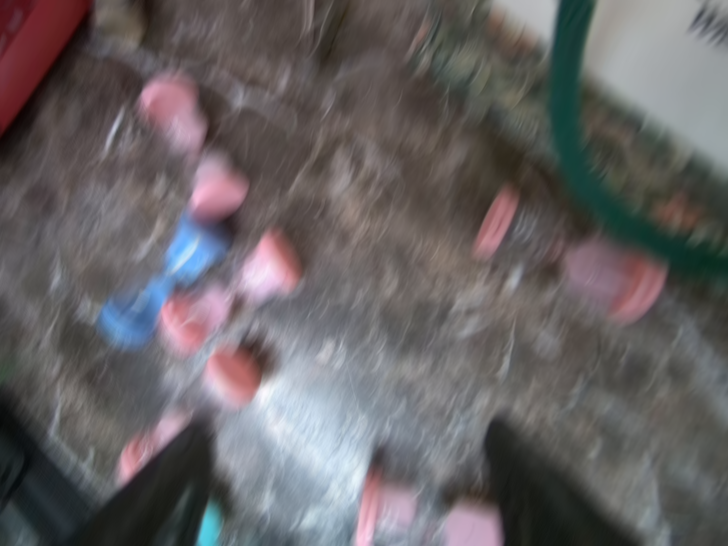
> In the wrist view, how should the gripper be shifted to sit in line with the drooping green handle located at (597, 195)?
12 cm to the right / 4 cm up
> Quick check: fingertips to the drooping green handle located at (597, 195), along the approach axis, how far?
~9 cm
